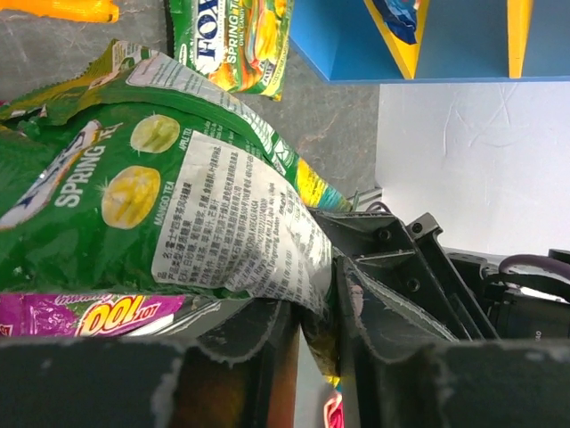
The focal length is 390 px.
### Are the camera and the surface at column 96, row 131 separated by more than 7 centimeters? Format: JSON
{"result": true}

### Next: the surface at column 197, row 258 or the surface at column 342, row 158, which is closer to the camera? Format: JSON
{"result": "surface at column 197, row 258"}

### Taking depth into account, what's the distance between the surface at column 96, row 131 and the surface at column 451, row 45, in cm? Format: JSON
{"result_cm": 50.2}

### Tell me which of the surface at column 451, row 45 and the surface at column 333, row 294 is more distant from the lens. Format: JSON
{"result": "surface at column 451, row 45"}

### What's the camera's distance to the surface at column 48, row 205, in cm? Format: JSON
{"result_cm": 11.5}

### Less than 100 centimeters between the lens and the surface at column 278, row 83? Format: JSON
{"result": true}

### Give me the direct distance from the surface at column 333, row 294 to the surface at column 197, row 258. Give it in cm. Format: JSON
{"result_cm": 4.3}

